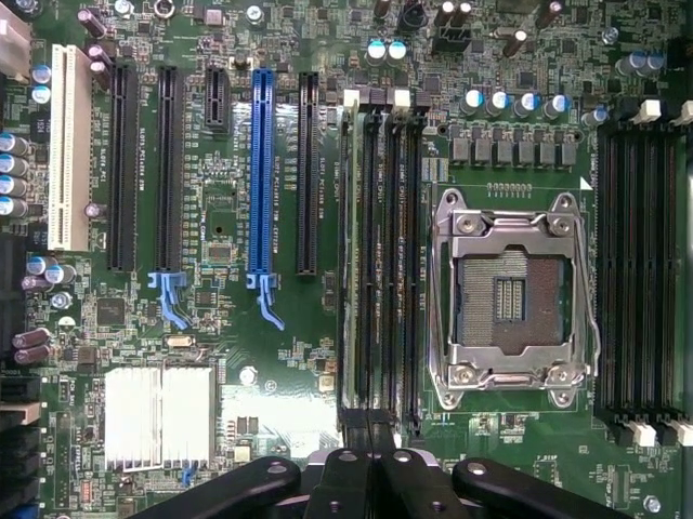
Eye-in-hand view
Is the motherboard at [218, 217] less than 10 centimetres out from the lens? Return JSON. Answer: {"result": false}
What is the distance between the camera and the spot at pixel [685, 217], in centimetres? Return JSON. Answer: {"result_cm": 21}
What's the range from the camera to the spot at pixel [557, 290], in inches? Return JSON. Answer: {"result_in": 8}
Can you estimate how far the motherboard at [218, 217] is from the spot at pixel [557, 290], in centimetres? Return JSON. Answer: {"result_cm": 16}
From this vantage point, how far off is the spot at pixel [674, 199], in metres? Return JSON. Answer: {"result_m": 0.21}
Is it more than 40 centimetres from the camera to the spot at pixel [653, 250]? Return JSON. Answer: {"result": false}
